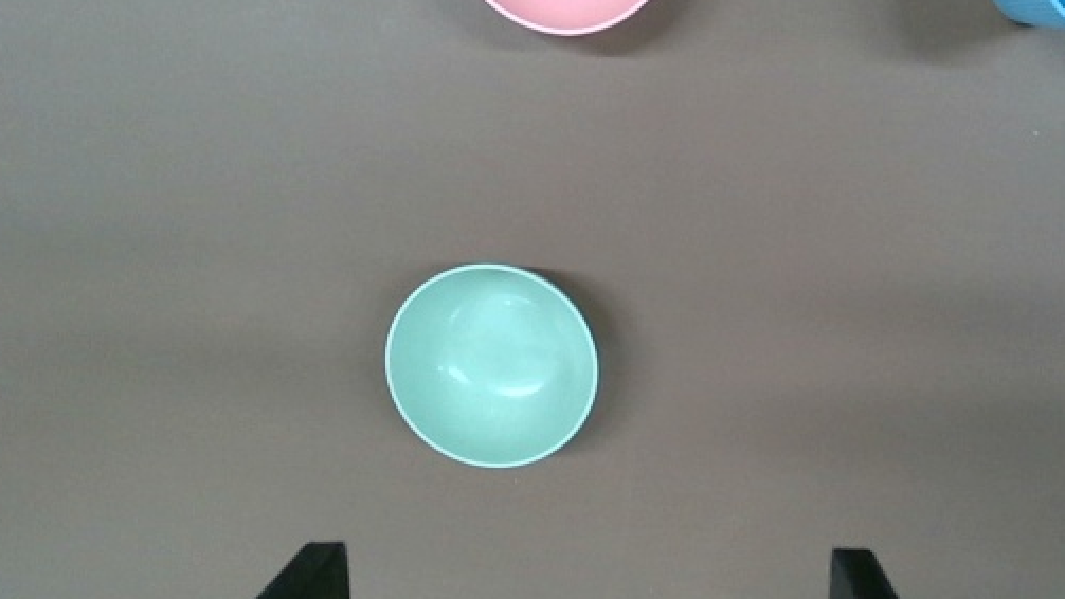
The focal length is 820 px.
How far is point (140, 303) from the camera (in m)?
0.573
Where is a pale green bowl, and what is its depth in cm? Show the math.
Location: (492, 360)
Opposite edges: (386, 366), (596, 366)
Size in pixels = 596 - 386 = 210 px
Actual size ≈ 13.4 cm
Depth = focal length × actual size / size in pixels = 820 × 13.4 / 210 = 52.3 cm
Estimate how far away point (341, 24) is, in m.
0.528
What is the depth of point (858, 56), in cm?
51.8
